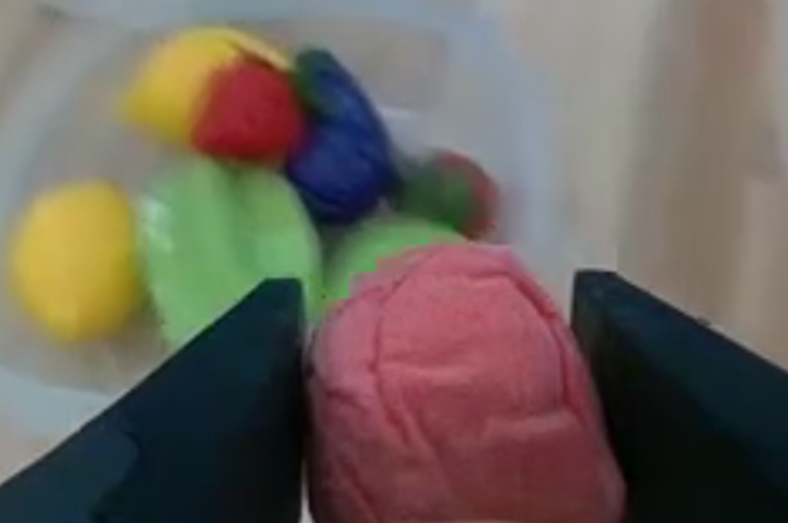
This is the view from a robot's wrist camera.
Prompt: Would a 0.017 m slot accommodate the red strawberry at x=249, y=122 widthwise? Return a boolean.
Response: False

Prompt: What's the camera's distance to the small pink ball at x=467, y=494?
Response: About 0.084 m.

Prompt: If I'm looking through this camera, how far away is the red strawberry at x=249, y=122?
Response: About 0.324 m from the camera.

